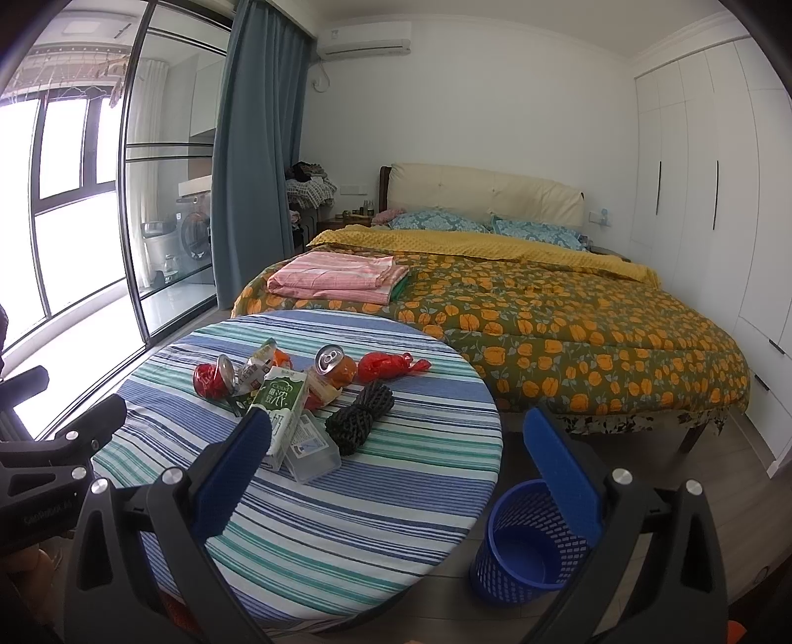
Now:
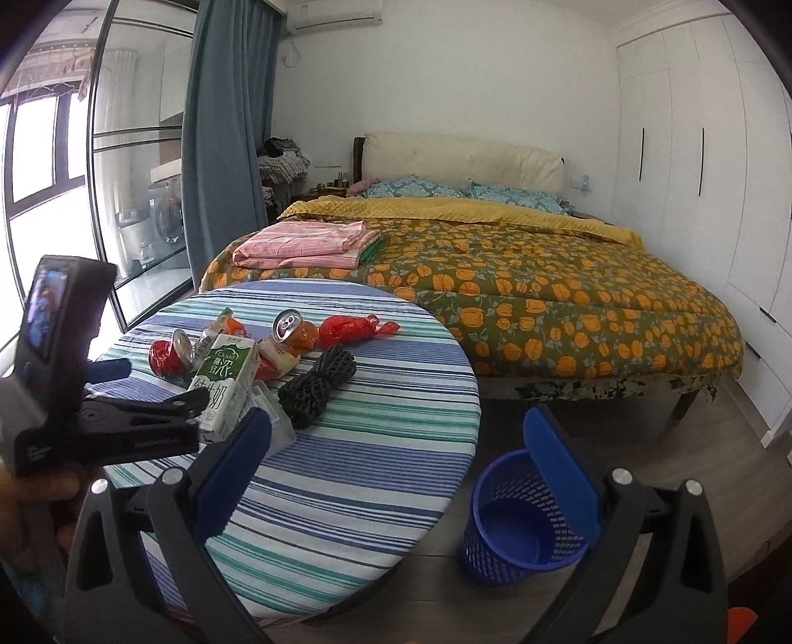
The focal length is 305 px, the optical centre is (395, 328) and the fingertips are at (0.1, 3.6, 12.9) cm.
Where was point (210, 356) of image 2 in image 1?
[264, 387]
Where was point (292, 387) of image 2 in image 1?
[340, 418]
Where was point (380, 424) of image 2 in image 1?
[417, 453]
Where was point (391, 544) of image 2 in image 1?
[426, 555]
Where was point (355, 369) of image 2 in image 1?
[393, 403]
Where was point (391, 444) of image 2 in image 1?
[427, 471]
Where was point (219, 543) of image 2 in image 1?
[270, 553]
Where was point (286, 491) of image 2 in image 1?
[334, 509]
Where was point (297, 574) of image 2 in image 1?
[343, 580]
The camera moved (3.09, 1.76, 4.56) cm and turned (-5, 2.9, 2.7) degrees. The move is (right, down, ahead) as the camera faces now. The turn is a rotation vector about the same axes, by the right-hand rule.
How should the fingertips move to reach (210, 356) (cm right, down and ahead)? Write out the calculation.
In image 1: (264, 387)
Lens distortion: too large to triangulate
Estimated depth ≈ 27.8 cm
Right of the camera ≈ -19.6 cm
Down from the camera ≈ 3.0 cm
Offset = (right, down, depth) - fingertips = (-19.6, 3.0, 27.8) - (0.1, 3.6, 12.9) = (-19.7, -0.6, 14.9) cm
Between the fingers? no
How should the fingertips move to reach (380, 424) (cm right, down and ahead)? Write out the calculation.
In image 1: (417, 453)
Lens distortion: too large to triangulate
Estimated depth ≈ 32.4 cm
Right of the camera ≈ -1.7 cm
Down from the camera ≈ 10.6 cm
Offset = (right, down, depth) - fingertips = (-1.7, 10.6, 32.4) - (0.1, 3.6, 12.9) = (-1.8, 7.0, 19.5) cm
Between the fingers? no
